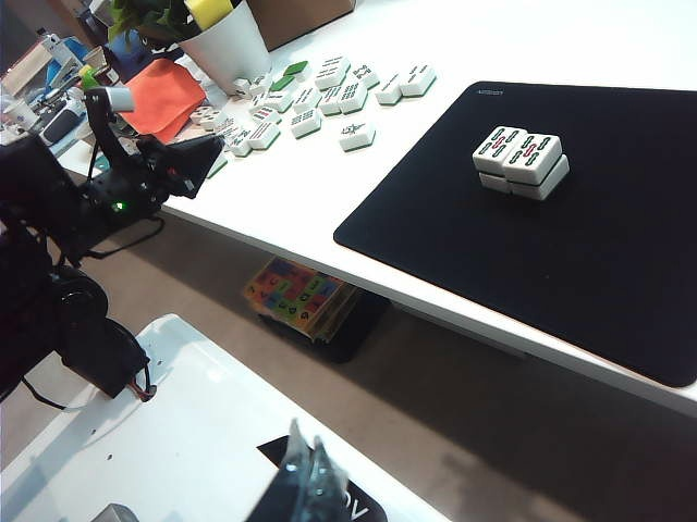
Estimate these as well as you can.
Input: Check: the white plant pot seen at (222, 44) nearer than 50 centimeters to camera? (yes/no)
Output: no
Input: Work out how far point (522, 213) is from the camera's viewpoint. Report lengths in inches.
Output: 17.8 inches
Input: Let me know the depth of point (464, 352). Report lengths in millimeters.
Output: 1279 millimeters
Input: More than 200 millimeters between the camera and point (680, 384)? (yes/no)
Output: yes
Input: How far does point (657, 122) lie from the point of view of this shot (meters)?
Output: 0.451 meters
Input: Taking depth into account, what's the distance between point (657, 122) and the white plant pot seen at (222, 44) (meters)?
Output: 0.745 meters
